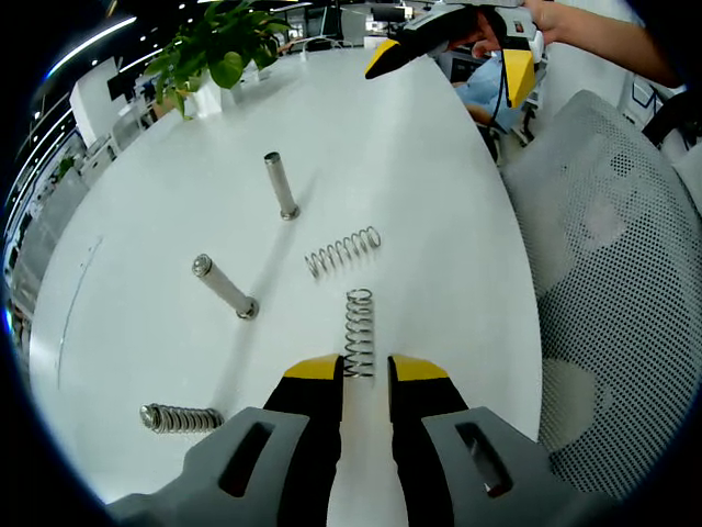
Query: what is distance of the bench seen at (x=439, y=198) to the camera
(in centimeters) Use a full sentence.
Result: From the lens, the bench seen at (x=439, y=198) is about 19.7cm away.
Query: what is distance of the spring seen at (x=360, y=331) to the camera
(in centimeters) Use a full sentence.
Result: From the lens, the spring seen at (x=360, y=331) is about 13.4cm away.
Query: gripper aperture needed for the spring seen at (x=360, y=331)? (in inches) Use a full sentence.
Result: The true width of the spring seen at (x=360, y=331) is 0.7in.
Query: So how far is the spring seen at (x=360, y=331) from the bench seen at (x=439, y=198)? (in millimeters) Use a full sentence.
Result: In the real scene, the spring seen at (x=360, y=331) and the bench seen at (x=439, y=198) are separated by 137mm, point to point.
